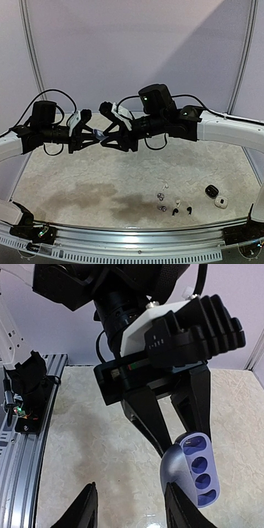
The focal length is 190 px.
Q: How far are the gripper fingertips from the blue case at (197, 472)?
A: 0.057 metres
